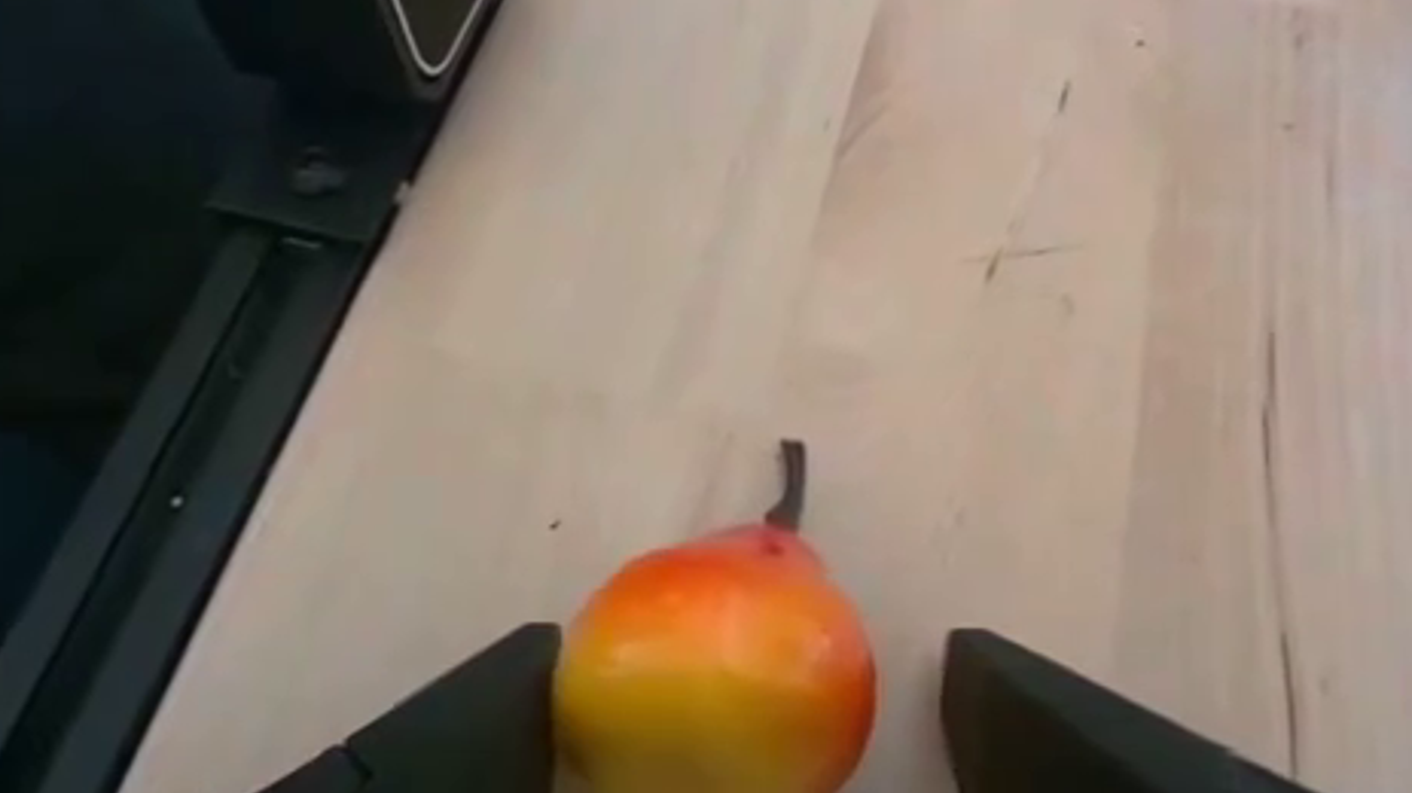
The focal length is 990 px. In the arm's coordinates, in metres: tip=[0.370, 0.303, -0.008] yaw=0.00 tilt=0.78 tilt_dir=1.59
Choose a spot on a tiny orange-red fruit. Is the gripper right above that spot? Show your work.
Tiny orange-red fruit: pixel (718, 672)
Going straight down, the gripper lands at: (773, 663)
Error right in the picture ≈ -0.007 m
Error up in the picture ≈ -0.007 m
Picture right, in the arm's axes = (cos(yaw), sin(yaw)) = (cos(0.00), sin(0.00)) = (1.000, 0.000)
Picture up, in the arm's axes = (-sin(yaw), cos(yaw)) = (0.000, 1.000)
Move = error right × picture right + error up × picture up = -0.007 × (1.000, 0.000) + (-0.007) × (0.000, 1.000) = (-0.007, -0.007) m
Goal = tip + move = (0.370, 0.303) + (-0.007, -0.007) = (0.363, 0.296) m
Length of the move = √((-0.007)² + (-0.007)²) = 0.010 m
Lined up (within 0.02 m)? 0.010 < 0.02, so yes
